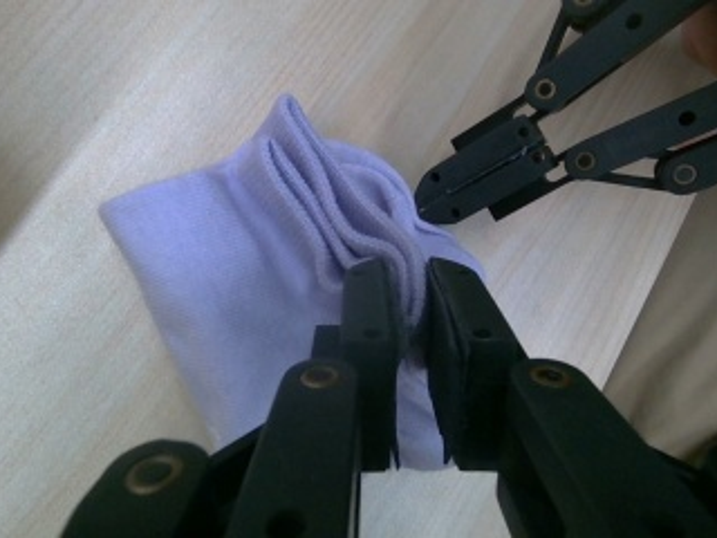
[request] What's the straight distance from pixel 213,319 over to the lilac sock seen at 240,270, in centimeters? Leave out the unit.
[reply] 1.4
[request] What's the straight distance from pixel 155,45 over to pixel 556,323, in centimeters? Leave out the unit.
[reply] 16.0
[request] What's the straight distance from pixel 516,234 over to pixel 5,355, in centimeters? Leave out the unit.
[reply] 15.8
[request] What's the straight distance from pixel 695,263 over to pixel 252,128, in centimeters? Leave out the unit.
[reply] 26.1
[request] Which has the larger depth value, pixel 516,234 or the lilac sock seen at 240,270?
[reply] pixel 516,234
